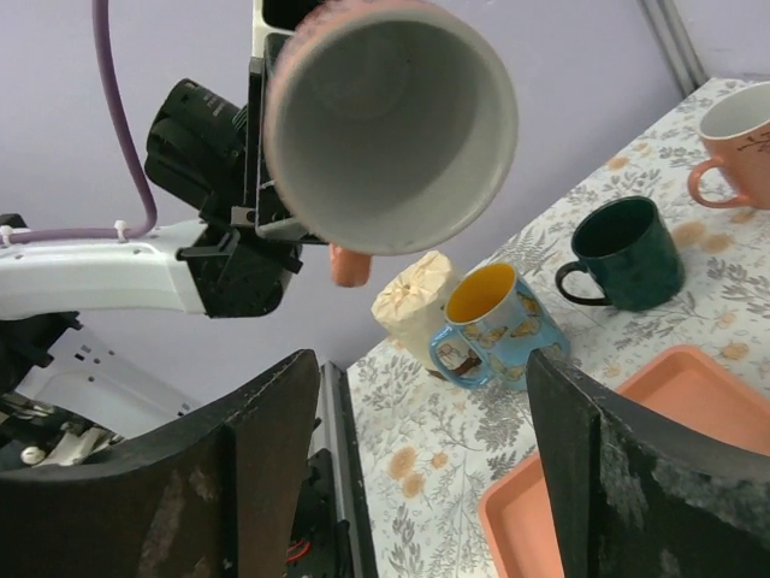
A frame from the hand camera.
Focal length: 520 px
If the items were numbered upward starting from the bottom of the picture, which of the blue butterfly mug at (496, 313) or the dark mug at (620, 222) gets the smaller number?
The blue butterfly mug
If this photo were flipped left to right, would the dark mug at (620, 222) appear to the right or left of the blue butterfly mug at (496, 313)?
Left
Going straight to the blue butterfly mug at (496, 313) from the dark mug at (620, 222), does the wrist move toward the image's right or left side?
Left
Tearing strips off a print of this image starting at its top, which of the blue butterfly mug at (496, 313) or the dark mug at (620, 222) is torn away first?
The dark mug
